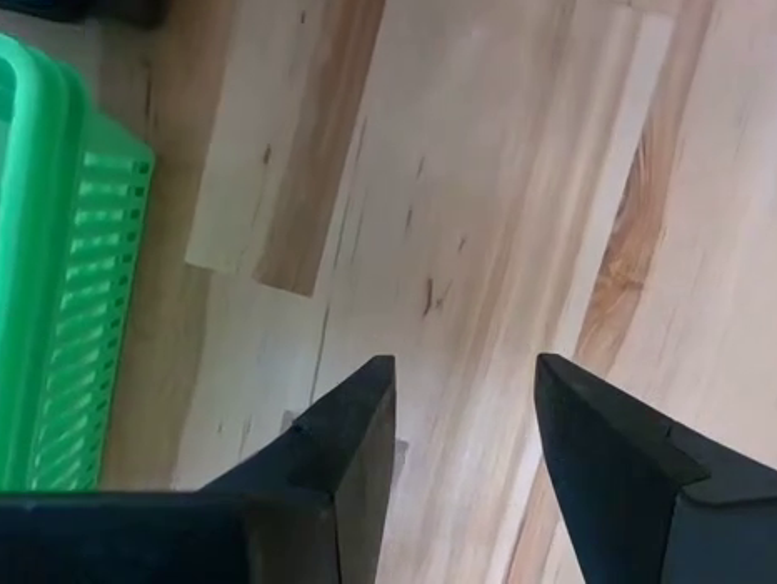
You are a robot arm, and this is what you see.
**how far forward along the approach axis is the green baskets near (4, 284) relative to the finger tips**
Around 0.8 centimetres forward.

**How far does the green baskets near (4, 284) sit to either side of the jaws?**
9.8 centimetres to the left, more or less.

